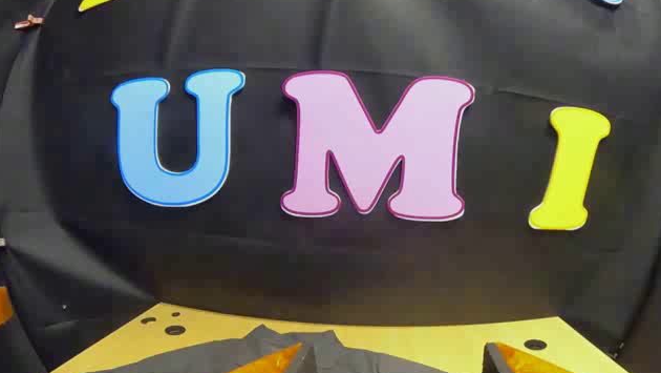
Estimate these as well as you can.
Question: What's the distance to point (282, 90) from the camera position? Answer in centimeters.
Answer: 65.4

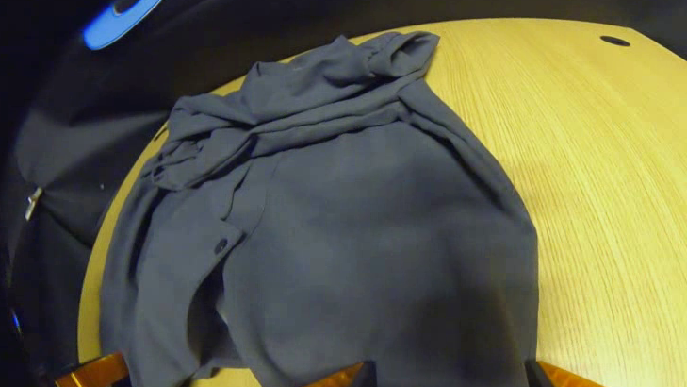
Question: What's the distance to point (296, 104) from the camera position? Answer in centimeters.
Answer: 33.0

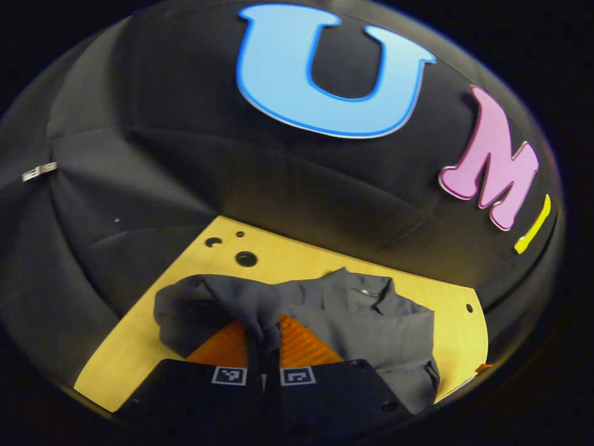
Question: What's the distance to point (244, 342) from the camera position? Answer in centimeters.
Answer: 9.3

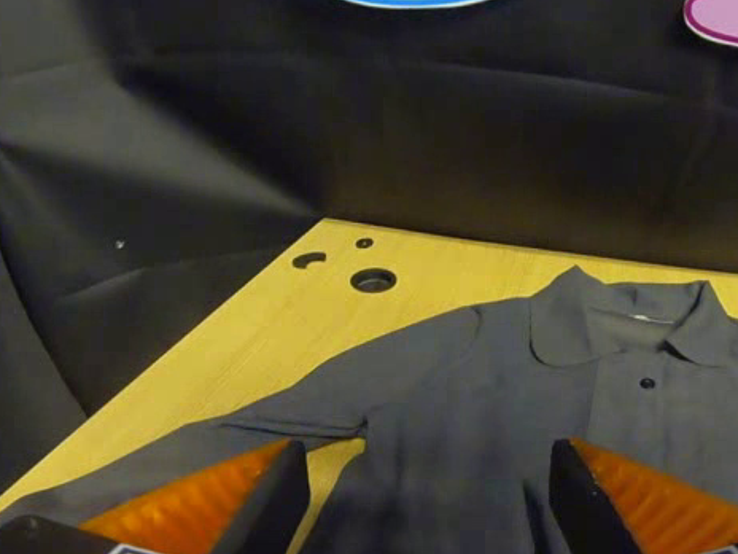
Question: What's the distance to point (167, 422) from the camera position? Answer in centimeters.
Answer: 41.3

